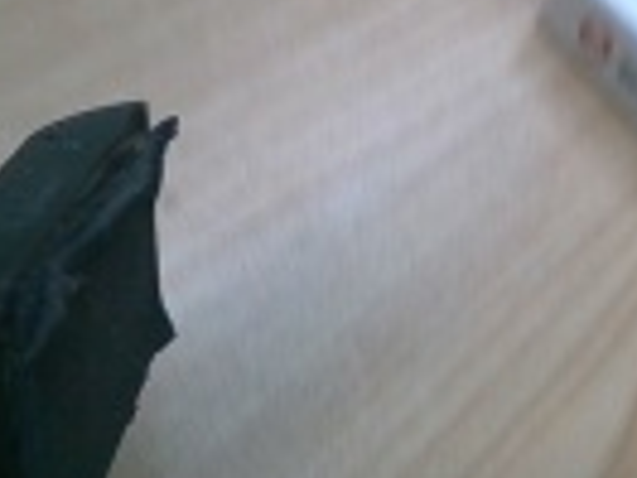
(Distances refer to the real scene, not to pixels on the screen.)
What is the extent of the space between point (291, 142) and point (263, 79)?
11mm

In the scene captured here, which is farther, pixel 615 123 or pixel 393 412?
pixel 615 123

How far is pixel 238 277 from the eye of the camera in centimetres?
14.0

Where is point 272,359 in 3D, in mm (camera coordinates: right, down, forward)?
(-6, 15, 137)

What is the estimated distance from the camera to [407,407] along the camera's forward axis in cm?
13.8

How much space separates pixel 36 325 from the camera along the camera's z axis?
73 mm

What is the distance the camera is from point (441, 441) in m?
0.137

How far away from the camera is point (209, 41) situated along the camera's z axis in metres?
0.152

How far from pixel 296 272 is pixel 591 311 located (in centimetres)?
4.2

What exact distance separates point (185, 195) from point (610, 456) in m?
0.066

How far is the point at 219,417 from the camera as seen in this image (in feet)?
0.435

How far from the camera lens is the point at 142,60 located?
0.489 ft

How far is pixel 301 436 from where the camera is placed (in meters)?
0.134

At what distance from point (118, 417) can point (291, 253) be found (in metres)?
0.057

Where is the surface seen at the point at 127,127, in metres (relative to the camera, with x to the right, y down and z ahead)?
(-0.017, -0.010, 0.094)

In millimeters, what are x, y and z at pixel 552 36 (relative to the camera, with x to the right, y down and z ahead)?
(37, -32, 163)

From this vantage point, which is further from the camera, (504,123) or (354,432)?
(504,123)

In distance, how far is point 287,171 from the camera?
0.481ft
